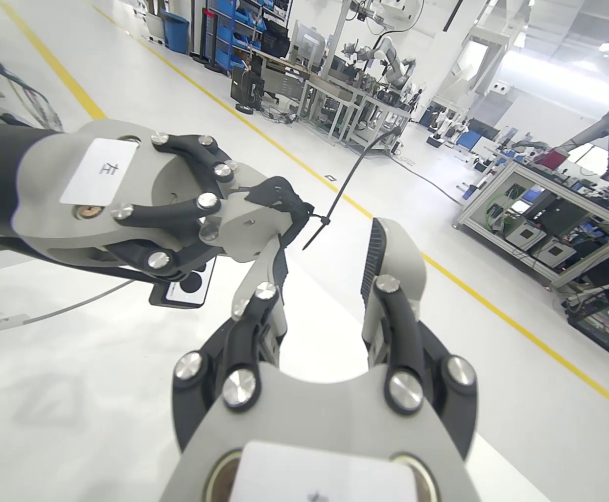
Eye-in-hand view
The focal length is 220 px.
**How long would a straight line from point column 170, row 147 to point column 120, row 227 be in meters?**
Somewhere around 0.047 metres.

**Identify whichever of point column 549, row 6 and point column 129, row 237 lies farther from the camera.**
Looks like point column 549, row 6.

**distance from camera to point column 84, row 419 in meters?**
0.246 metres or so.

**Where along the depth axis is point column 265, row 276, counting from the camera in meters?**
Maybe 0.096 metres.

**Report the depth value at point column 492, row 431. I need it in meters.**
It's about 1.042 metres away.

